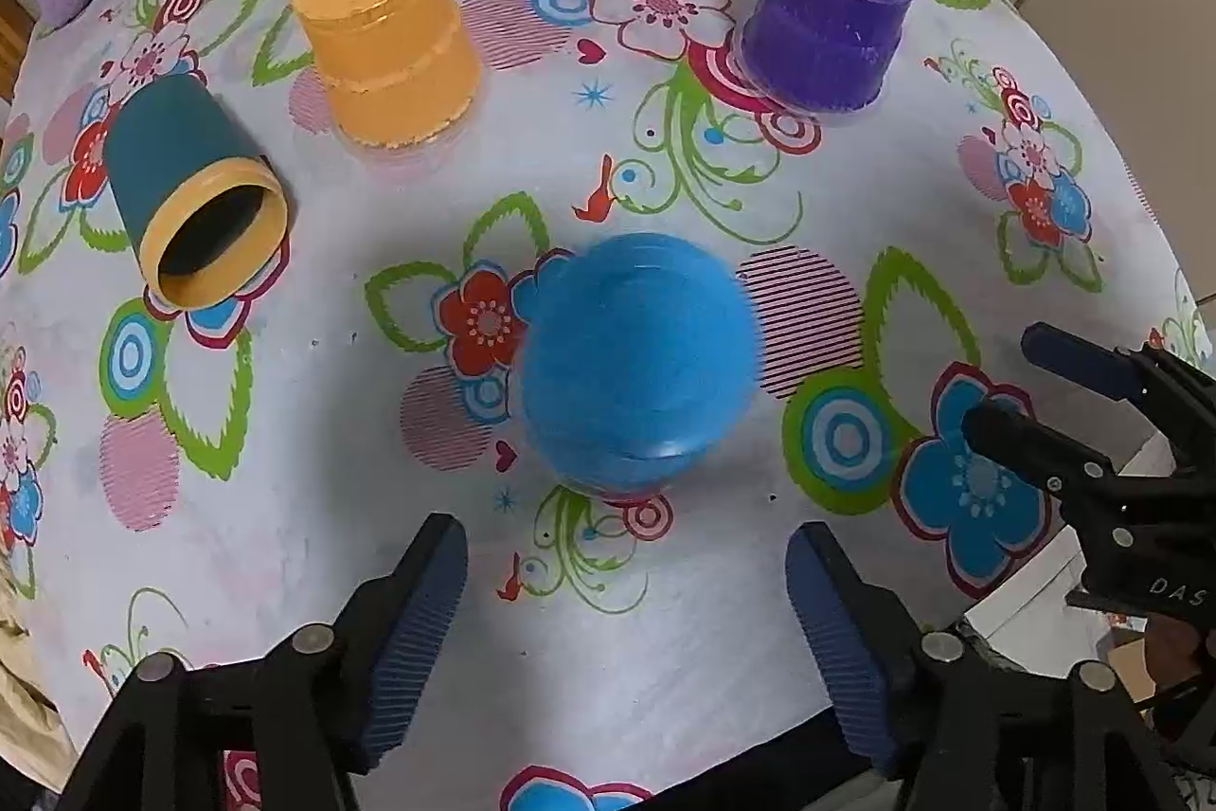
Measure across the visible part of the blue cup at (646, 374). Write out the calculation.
True size ≈ 5.1 cm
Edges: (560, 275), (709, 447)
Apparent size = √((709 − 560)² + (447 − 275)²) = 228 px
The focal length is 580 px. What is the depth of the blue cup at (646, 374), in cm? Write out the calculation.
Depth = focal length × true size / apparent size = 580 × 5.1 / 228 = 13.0 cm
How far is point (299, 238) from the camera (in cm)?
21.4
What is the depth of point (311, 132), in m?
0.22
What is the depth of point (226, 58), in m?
0.23
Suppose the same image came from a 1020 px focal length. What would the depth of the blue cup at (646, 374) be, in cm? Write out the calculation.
Depth = focal length × true size / apparent size = 1020 × 5.1 / 228 = 22.8 cm
